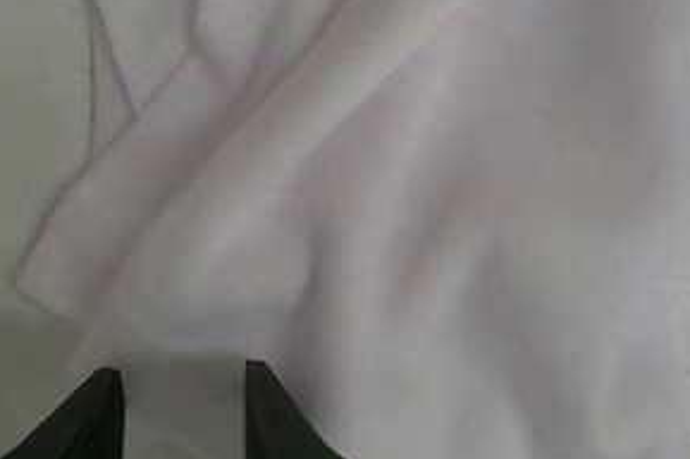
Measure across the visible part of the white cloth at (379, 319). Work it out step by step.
Real span ≈ 10.9 cm
Opposite edges: (44, 231), (672, 396)
Apparent span = √((672 − 44)² + (396 − 231)²) = 649 px
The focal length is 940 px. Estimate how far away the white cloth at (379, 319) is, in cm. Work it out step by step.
Depth = focal length × real span / apparent span = 940 × 10.9 / 649 = 15.8 cm
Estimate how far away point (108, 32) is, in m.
0.16
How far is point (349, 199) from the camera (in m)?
0.15
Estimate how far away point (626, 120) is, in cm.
13.9
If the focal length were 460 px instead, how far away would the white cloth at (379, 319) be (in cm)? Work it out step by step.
Depth = focal length × real span / apparent span = 460 × 10.9 / 649 = 7.7 cm
